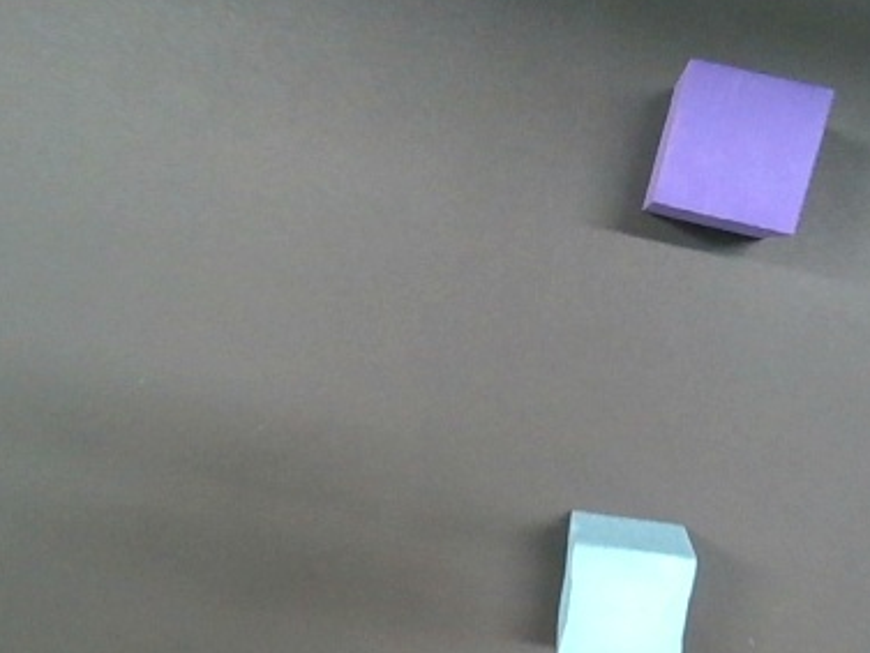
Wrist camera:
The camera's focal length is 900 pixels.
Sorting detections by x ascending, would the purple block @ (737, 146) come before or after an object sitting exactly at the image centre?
After
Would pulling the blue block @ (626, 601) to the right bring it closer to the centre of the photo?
No
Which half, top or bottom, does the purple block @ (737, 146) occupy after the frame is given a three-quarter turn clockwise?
Top
